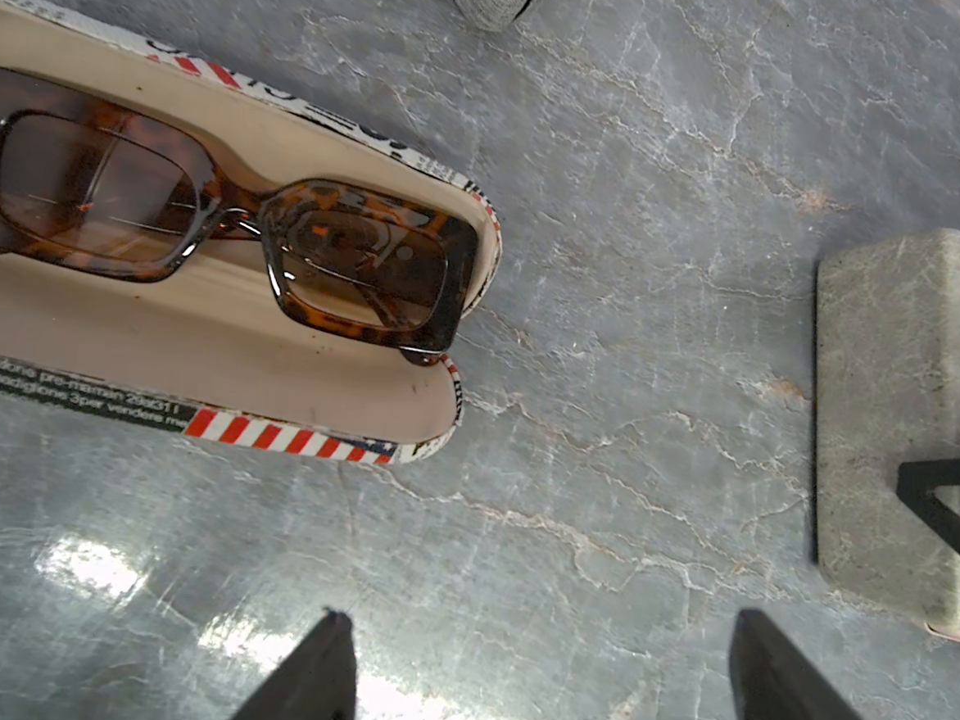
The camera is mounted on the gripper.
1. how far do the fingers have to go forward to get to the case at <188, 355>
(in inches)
approximately 3.1 in
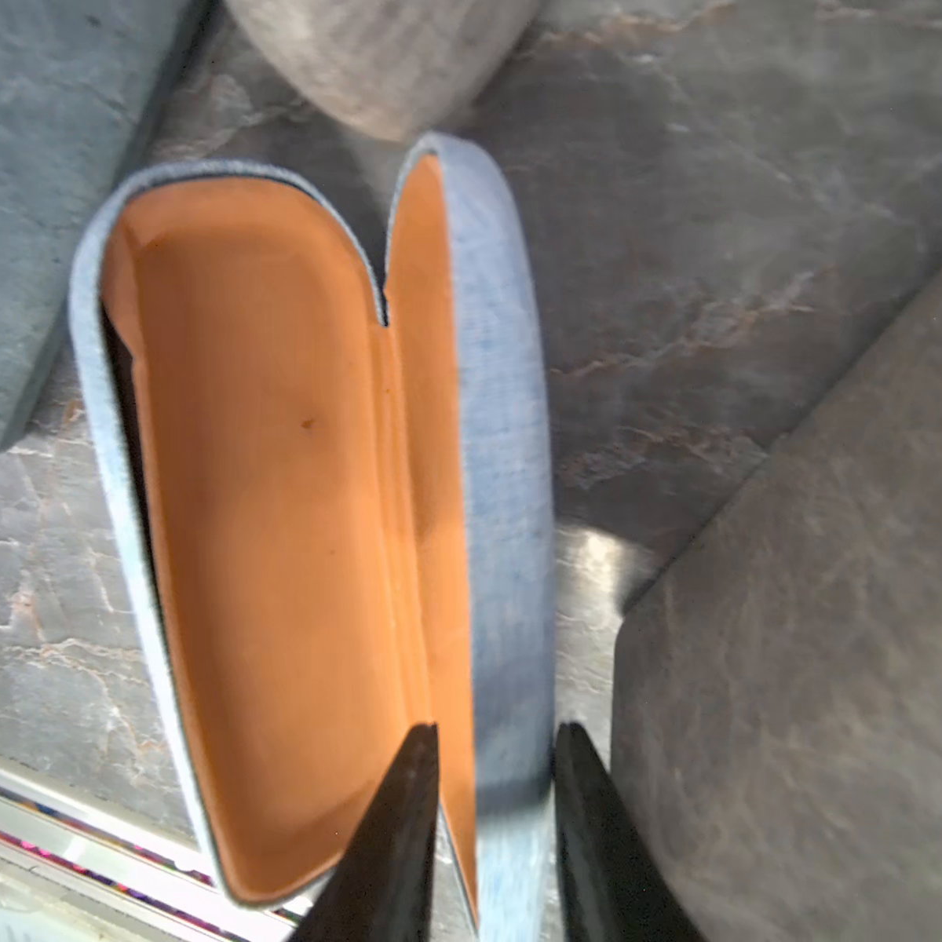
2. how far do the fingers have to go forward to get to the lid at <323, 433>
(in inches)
approximately 1.7 in
